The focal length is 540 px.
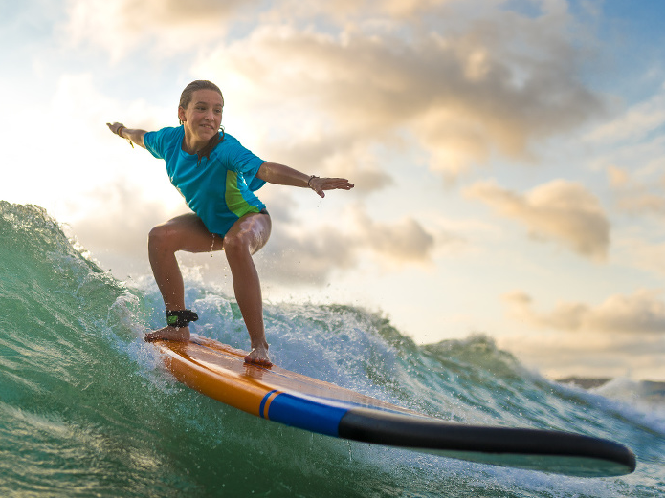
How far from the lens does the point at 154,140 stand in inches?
176

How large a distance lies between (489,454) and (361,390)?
95.0 inches

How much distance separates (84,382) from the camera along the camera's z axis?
3330 mm

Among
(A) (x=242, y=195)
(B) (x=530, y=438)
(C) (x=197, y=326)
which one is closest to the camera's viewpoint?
(B) (x=530, y=438)

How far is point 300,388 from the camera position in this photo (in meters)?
3.12

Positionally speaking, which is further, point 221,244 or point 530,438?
point 221,244

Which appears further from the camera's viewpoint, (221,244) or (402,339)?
(402,339)

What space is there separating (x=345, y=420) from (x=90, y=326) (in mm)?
2696

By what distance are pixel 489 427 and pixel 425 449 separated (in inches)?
11.0

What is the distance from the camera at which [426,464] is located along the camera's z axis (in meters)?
3.65

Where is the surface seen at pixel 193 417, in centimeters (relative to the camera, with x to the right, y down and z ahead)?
(-83, 100, 323)

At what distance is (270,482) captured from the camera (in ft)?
9.03

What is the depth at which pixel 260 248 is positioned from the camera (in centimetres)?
405

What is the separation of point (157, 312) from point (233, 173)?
8.97ft

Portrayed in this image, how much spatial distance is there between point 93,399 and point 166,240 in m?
1.40

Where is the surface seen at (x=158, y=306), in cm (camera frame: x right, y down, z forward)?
(-201, 66, 619)

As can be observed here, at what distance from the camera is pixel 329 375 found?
5076mm

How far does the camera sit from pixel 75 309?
14.9ft

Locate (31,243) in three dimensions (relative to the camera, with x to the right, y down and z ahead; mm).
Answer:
(-3109, -58, 5477)

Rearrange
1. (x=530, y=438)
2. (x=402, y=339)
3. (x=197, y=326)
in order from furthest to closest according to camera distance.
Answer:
(x=402, y=339) > (x=197, y=326) > (x=530, y=438)

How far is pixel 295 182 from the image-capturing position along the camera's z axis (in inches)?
133

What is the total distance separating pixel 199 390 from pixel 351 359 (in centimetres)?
430

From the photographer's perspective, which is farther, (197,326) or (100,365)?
(197,326)
